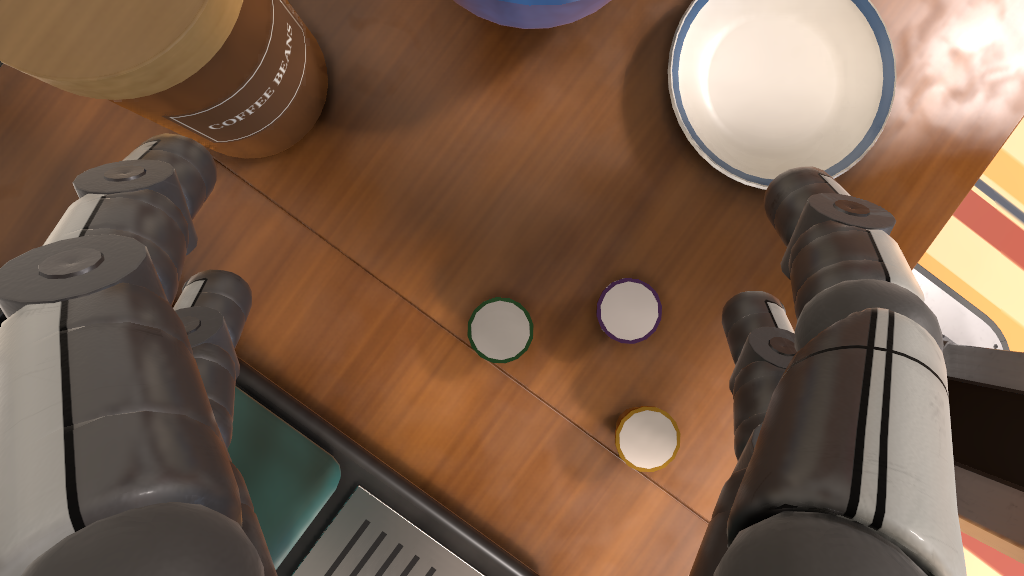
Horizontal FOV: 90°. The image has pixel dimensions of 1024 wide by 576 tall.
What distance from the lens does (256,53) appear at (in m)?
0.217

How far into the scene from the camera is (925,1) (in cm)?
30.9

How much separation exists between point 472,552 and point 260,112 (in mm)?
252

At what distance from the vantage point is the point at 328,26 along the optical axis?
0.298 meters

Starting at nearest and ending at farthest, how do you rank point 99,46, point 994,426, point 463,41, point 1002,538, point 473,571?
1. point 99,46
2. point 473,571
3. point 463,41
4. point 1002,538
5. point 994,426

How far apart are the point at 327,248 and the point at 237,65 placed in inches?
4.39

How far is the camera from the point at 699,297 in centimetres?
30.6

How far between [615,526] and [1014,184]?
4.823 ft

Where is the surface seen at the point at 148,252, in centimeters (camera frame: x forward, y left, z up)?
(7.6, 5.4, 0.5)

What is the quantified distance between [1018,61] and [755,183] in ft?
0.621

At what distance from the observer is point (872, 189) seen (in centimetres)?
30.9

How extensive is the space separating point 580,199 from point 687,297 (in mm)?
86

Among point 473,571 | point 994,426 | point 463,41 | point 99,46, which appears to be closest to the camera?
point 99,46

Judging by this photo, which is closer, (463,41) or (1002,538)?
(463,41)

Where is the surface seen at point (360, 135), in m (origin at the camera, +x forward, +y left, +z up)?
(0.299, 0.088, 0.089)

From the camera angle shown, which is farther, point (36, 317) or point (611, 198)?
point (611, 198)

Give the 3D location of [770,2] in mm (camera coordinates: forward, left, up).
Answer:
(296, -149, 164)

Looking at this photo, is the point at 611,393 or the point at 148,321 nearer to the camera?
the point at 148,321

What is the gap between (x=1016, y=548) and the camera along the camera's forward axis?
2.117 ft

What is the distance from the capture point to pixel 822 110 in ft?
0.982

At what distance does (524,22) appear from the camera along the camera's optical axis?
0.836 feet

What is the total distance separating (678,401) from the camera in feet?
1.003

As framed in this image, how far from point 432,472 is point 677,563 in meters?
0.156
